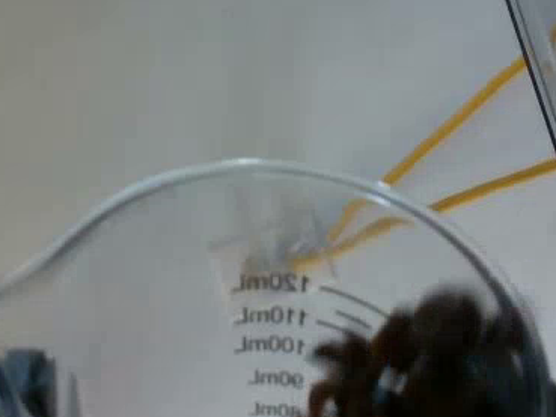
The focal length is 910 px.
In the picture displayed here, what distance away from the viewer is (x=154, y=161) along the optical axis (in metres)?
0.881

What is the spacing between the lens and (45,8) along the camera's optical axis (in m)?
0.859

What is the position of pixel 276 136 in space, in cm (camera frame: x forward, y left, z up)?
(88.5, 0.1, 7.0)

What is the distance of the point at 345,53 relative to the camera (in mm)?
884

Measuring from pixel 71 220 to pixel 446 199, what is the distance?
1.197ft

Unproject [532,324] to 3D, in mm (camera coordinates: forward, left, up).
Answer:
(900, -245, -112)

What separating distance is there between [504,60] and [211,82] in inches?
11.02

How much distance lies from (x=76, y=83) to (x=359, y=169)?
0.937 feet

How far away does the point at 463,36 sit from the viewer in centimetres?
88.7

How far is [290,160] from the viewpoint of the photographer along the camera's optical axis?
2.916ft

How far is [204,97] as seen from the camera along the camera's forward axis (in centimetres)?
87.8

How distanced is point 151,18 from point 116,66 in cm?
5.7

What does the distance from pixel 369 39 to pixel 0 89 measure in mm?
357

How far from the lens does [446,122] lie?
35.05 inches

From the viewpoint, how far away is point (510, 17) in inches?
34.96

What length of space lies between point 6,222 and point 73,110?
0.126 m

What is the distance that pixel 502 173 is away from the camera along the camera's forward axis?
89.3 cm

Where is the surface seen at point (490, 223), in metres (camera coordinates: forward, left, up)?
(0.891, -0.204, -0.015)
